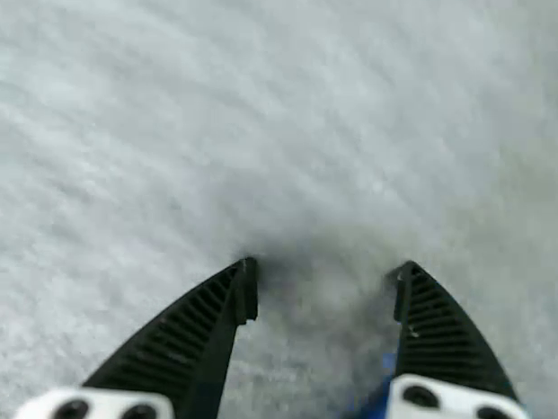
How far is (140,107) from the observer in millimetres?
125

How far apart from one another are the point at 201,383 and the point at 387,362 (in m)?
0.11

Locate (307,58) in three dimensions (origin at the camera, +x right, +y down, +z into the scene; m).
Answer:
(0.009, -0.045, 0.121)

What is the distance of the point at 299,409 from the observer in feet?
0.57

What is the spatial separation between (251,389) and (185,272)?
6.0 centimetres

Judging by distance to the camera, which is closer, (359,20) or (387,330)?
(359,20)

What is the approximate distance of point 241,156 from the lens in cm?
13.2

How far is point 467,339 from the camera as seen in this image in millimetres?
94

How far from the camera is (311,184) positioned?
0.14m

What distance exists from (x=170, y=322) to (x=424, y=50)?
10.4cm

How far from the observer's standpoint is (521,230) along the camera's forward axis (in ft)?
0.48

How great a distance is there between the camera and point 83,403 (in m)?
0.07

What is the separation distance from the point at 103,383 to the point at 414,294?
8.0 cm

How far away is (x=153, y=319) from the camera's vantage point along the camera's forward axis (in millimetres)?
98

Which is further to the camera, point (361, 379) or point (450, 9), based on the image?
point (361, 379)

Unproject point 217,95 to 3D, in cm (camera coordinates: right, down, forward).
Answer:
(-1.9, -3.5, 12.5)

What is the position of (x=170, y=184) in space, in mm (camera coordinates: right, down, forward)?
(-36, -8, 136)

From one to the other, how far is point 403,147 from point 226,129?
5.7 cm

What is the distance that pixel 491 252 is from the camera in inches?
5.93

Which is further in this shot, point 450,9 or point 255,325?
point 255,325

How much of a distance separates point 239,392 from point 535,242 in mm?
128
